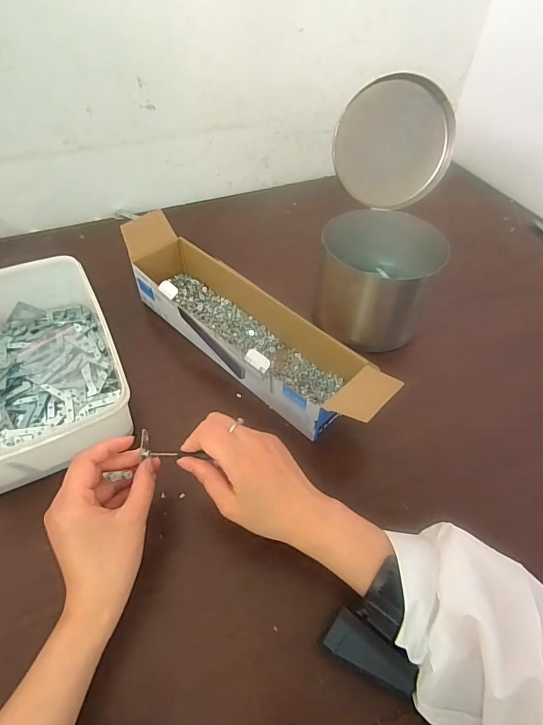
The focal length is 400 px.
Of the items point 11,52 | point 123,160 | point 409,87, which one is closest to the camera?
point 409,87

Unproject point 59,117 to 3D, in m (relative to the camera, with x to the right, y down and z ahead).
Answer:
(-0.329, -0.380, 0.628)

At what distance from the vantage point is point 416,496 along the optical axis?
0.41 m

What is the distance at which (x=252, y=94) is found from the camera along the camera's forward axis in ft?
2.34

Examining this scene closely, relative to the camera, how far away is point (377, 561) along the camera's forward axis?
313 millimetres

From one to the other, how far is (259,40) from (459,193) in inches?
17.75

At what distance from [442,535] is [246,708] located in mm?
198

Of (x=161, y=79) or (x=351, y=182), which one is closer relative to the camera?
(x=351, y=182)

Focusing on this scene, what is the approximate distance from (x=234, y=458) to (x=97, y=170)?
62.5cm

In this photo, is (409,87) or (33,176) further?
(33,176)

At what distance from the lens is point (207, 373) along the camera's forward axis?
0.52 metres

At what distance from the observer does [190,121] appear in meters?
0.70

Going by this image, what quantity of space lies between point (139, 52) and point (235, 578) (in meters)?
0.72

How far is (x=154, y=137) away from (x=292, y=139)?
270 mm

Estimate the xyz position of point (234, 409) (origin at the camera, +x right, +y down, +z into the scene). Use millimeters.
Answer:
(-44, 55, 473)

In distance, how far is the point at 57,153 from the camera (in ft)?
2.19

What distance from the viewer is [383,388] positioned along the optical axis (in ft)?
1.32

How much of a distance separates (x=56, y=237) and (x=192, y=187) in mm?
264

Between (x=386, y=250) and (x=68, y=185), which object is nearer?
(x=386, y=250)

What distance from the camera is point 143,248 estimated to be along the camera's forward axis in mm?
549

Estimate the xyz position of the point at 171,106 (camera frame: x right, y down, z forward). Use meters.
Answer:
(-0.165, -0.424, 0.672)

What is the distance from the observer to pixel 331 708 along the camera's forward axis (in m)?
0.30

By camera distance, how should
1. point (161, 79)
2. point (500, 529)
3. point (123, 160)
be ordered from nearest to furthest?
point (500, 529) < point (161, 79) < point (123, 160)
